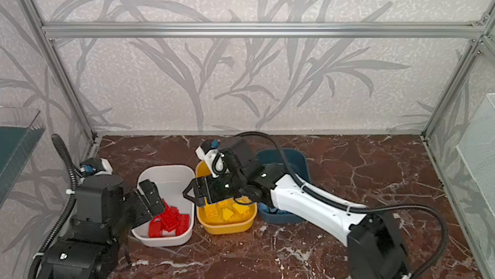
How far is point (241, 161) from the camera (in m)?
0.727
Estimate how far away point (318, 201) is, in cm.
62.2
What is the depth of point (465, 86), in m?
1.076
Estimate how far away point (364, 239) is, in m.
0.546
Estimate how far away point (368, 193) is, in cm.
107.6
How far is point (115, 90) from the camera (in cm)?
113.0
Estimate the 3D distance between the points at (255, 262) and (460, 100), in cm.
80.7
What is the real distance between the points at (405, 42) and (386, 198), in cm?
45.5
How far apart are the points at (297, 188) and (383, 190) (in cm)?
54.0
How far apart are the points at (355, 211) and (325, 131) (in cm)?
71.4
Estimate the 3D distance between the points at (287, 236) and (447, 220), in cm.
47.1
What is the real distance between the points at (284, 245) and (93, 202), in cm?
58.9
